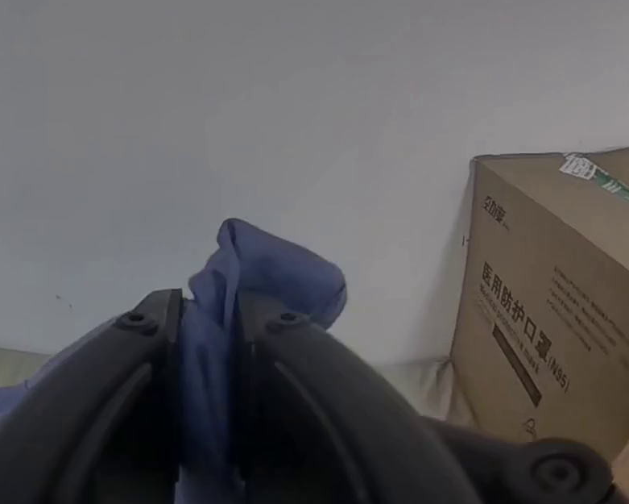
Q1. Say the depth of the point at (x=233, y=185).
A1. 89.6 cm

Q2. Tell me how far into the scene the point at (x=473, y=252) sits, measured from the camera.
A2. 97.9 cm

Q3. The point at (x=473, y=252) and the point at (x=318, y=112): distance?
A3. 45.3 cm

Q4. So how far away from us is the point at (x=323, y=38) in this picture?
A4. 78.6 cm

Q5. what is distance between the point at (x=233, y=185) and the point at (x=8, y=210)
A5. 53.0 cm

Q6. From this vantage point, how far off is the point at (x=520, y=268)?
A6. 77.2 cm

